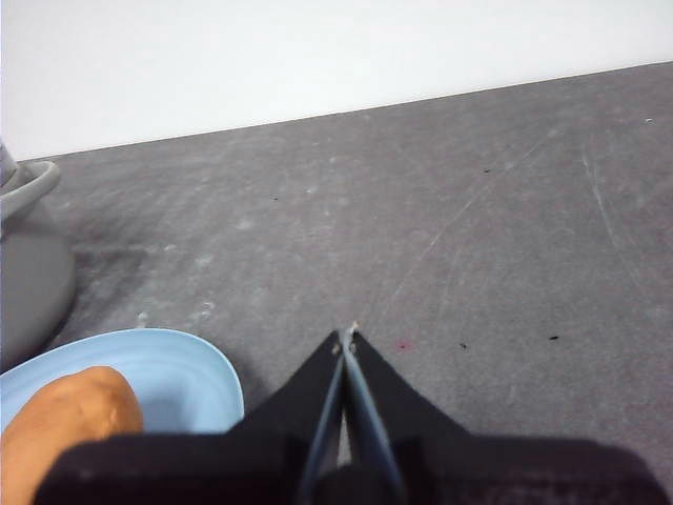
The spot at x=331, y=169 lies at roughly 553 mm from the camera.
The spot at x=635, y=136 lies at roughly 485 mm from the camera.
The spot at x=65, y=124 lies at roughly 766 mm from the camera.
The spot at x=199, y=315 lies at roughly 362 mm from the camera.
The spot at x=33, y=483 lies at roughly 192 mm from the camera.
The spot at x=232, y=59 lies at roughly 702 mm from the camera.
